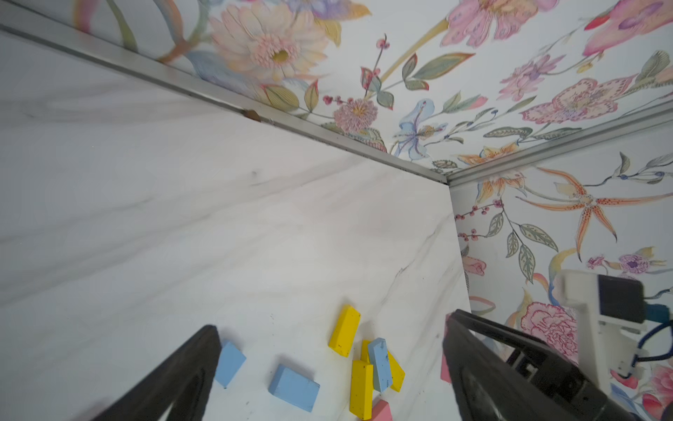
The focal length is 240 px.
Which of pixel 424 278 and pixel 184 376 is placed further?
pixel 424 278

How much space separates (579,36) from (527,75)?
69mm

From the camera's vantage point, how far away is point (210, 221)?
0.904 feet

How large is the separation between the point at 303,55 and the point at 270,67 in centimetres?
4.8

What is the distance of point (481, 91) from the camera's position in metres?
0.417

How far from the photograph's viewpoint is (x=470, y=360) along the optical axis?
8.0cm

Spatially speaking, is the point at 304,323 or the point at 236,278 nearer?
the point at 236,278

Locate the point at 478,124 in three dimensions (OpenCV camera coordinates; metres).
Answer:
(0.317, -0.166, 0.515)

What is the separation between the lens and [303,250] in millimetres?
346

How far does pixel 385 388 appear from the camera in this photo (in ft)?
1.144

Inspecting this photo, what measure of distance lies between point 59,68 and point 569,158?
90.3cm

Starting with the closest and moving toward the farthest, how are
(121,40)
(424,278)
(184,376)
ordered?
(184,376) < (121,40) < (424,278)

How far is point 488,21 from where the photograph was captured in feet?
0.972

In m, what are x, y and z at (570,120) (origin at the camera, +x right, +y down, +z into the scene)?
(0.507, -0.170, 0.505)

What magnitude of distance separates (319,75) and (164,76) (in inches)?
7.82

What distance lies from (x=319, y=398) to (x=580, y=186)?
0.703 m

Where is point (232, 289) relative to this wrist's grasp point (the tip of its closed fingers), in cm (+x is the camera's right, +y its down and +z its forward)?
(-11.8, 4.1, 17.9)

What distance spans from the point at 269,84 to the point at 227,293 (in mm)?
276

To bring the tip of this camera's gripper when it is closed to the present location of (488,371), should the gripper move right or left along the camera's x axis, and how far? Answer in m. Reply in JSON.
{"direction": "right", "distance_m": 0.047}

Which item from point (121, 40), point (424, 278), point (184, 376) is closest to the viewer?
point (184, 376)

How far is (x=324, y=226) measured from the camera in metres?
0.381

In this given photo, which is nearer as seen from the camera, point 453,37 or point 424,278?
point 453,37

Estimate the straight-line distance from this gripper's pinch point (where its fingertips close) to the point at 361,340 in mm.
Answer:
325

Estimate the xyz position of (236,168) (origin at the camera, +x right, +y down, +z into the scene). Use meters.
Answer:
(-0.126, -0.045, 0.309)

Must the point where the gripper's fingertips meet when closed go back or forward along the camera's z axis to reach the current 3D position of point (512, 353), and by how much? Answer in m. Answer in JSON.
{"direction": "forward", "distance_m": 0.112}

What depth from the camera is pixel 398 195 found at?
20.97 inches

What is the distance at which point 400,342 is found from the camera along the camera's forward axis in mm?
434
